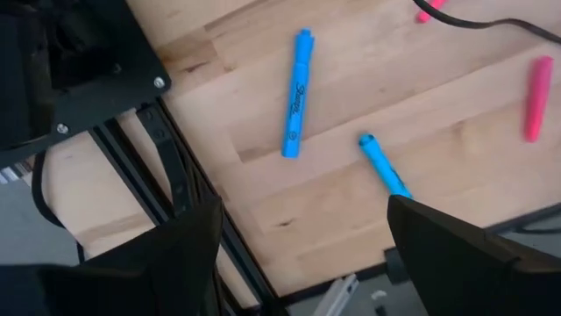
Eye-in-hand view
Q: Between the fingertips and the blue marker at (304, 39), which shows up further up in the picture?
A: the blue marker at (304, 39)
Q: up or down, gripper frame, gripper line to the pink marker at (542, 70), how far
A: up 1.7 inches
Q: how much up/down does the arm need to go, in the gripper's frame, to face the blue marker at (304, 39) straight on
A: up 2.8 inches
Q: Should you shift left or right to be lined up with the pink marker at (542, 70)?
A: right
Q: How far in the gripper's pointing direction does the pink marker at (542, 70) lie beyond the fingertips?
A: 7.6 inches
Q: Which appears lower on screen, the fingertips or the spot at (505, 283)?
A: the spot at (505, 283)
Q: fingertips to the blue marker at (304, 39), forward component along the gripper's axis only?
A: 7.0 inches
